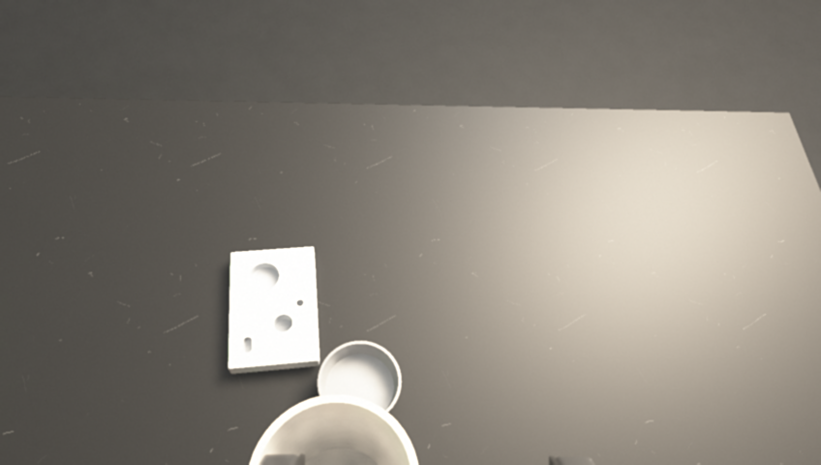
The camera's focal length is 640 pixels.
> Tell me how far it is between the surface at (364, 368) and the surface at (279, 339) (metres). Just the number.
0.066
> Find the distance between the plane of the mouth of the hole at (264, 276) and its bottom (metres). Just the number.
0.008
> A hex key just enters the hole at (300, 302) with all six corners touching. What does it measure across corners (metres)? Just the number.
0.006
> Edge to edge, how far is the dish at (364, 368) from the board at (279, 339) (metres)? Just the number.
0.007
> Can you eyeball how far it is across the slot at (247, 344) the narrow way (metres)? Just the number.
0.007
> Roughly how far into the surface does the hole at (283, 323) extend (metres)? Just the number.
0.011
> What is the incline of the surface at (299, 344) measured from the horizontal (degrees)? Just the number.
0
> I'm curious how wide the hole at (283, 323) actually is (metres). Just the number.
0.014
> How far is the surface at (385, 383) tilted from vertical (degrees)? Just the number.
90
